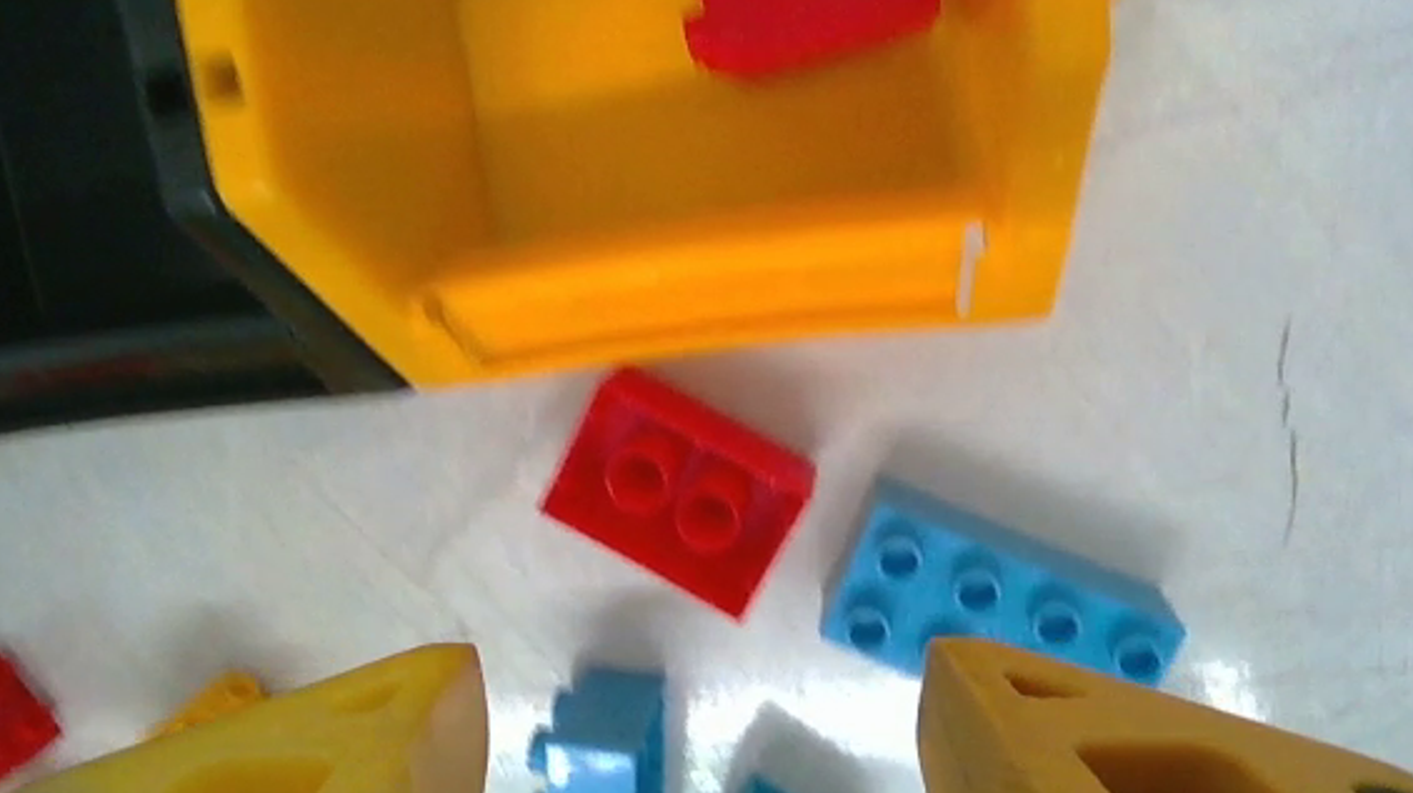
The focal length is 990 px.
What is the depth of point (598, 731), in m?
0.205
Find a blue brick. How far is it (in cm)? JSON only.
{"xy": [1001, 591], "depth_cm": 18.7}
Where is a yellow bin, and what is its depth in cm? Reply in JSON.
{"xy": [646, 273], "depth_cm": 16.7}
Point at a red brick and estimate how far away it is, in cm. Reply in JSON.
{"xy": [676, 489], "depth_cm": 19.9}
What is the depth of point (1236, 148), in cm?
18.8
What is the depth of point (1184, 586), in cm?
20.3
